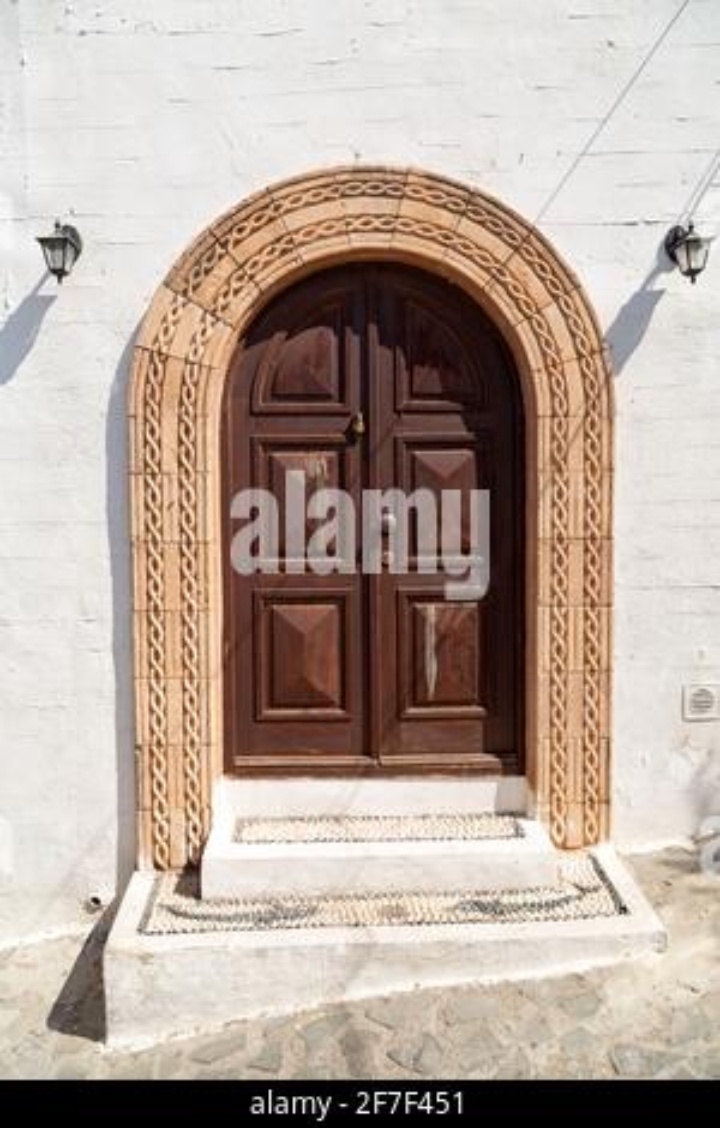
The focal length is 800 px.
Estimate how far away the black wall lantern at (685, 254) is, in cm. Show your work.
Edges: (665, 235), (706, 266)
Actual span ≈ 22.3 cm
Span in pixels = sqrt((706 - 665)^2 + (266 - 235)^2) = 51 px
Depth = focal length * actual span / span in pixels = 800 * 22.3 / 51 = 349.8 cm
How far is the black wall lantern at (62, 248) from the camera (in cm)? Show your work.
Edges: (37, 236), (69, 275)
Actual span ≈ 21.4 cm
Span in pixels = sqrt((69 - 37)^2 + (275 - 236)^2) = 50 px
Depth = focal length * actual span / span in pixels = 800 * 21.4 / 50 = 342.4 cm
